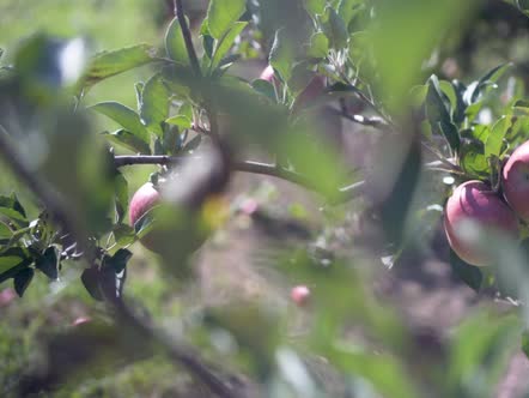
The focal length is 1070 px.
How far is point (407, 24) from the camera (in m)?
0.424
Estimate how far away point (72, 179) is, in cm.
45.3
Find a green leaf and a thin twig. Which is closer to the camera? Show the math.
Green leaf: pixel (441, 114), depth ≈ 96.6 cm
Thin twig: pixel (253, 169), depth ≈ 86.9 cm
Compare the depths: 86.9 < 96.6
Closer to the camera: thin twig
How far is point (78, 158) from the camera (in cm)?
45.1
